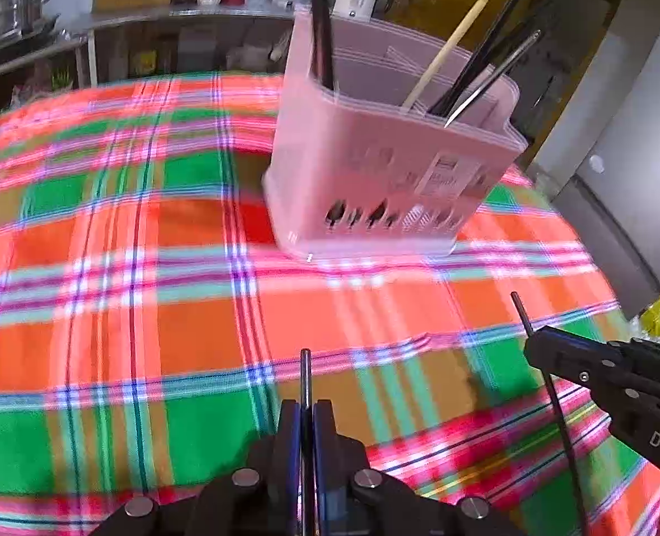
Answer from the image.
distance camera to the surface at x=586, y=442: 18.5 cm
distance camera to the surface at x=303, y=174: 18.8 cm
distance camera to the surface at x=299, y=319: 19.1 cm
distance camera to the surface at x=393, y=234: 23.9 cm
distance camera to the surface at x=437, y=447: 16.2 cm
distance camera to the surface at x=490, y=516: 5.5 cm
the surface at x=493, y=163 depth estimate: 20.1 cm
